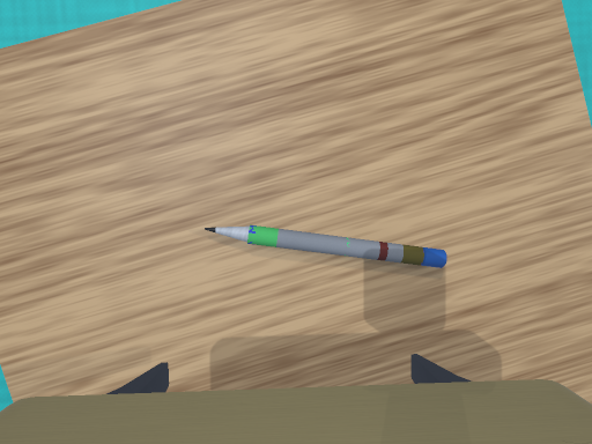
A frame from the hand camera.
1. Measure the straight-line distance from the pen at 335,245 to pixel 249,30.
12.6 centimeters.
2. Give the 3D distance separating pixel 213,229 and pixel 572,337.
21.7 centimeters.
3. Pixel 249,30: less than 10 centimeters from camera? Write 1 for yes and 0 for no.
0
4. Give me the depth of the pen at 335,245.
20.1 centimeters.
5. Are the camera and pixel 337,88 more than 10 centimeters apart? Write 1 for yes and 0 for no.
1
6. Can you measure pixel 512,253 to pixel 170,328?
19.9 centimeters.
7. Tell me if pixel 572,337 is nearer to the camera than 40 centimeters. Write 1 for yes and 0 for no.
1
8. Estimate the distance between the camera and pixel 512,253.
21.6 centimeters.
